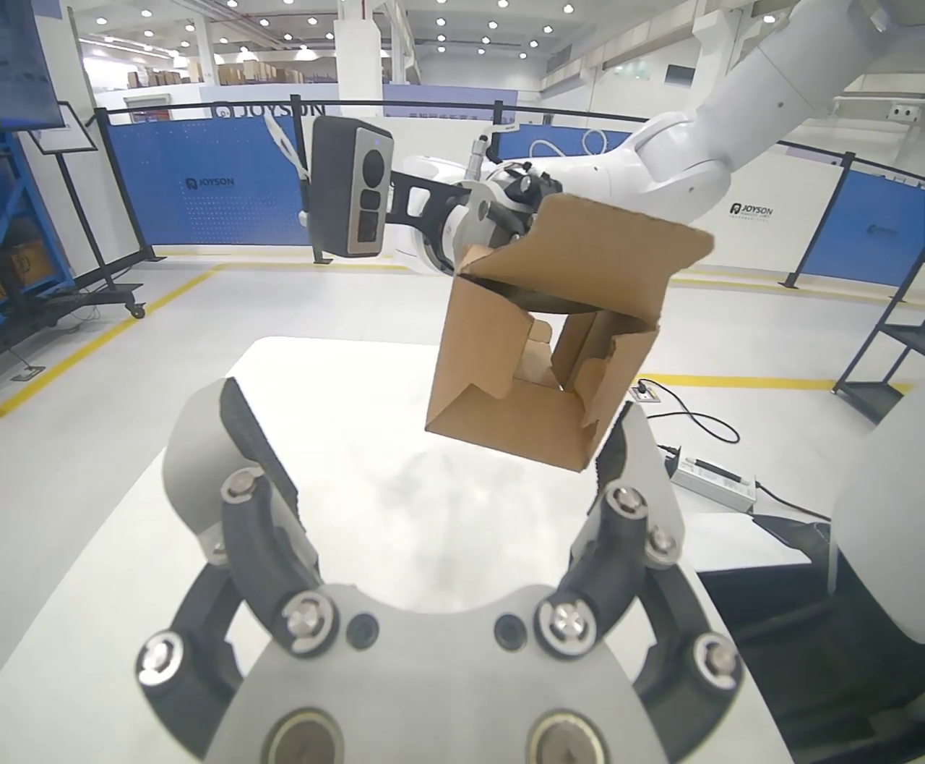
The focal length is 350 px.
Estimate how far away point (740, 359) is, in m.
1.914
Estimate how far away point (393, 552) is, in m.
0.332
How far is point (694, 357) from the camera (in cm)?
191.7
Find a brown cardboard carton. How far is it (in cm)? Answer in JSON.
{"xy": [589, 261], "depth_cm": 9.7}
